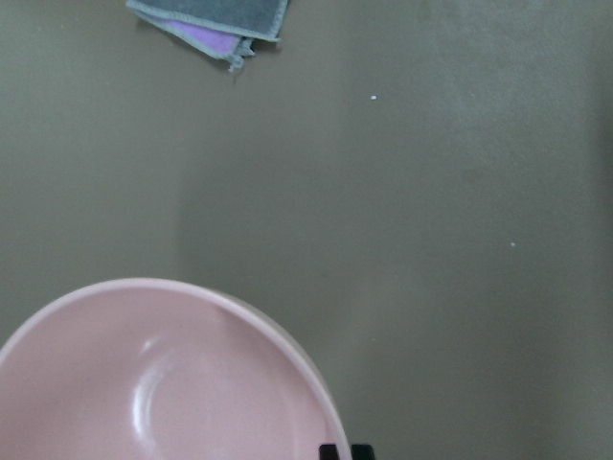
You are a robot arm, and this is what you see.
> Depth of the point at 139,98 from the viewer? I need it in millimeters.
357
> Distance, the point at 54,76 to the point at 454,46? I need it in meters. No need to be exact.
0.33
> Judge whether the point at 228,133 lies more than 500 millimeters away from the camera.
no
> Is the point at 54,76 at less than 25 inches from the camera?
yes
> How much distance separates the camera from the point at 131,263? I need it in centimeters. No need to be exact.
35
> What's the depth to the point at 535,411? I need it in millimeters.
251
